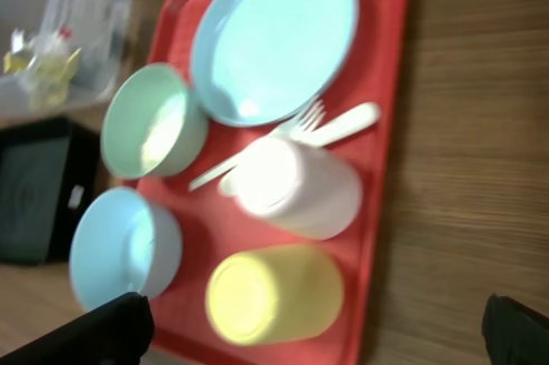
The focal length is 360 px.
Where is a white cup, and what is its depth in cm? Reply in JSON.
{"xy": [297, 185], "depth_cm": 22.4}
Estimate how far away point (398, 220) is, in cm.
27.8
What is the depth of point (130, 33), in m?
0.48
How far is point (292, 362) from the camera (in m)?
0.29
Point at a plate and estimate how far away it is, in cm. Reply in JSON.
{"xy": [275, 34], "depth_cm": 36.5}
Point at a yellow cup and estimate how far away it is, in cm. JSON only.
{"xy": [275, 286], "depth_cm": 21.6}
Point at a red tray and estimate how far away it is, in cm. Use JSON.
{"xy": [221, 232], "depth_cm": 34.4}
